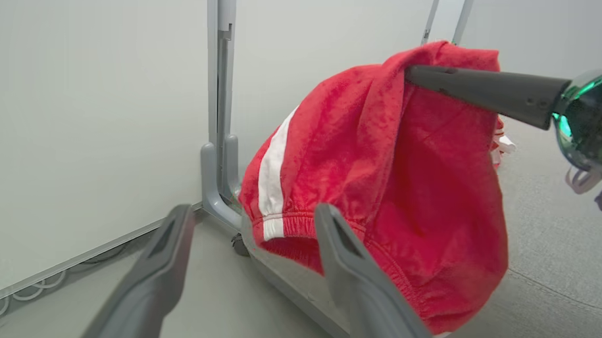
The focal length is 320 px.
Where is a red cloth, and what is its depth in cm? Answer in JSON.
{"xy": [375, 150], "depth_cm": 19.5}
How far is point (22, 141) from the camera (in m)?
0.49
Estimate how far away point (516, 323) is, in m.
0.32
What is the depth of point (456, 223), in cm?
20.4
